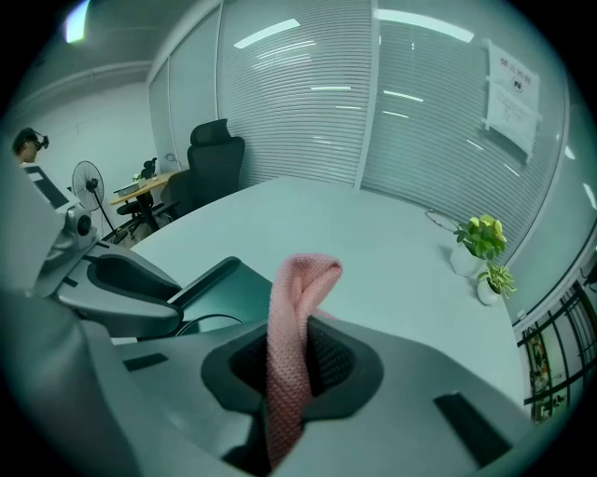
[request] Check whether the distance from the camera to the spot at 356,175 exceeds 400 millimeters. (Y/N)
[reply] Y
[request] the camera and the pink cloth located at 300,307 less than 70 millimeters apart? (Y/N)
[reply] N
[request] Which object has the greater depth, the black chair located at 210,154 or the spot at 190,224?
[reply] The black chair located at 210,154
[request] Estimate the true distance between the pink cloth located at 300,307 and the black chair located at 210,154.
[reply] ~1156 millimeters
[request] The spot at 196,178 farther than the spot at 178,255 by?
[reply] ~634 millimeters
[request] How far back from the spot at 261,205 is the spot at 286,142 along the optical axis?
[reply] ~249 millimeters
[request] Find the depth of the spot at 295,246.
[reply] ~290 millimeters
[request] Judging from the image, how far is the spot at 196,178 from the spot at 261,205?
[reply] ~875 millimeters
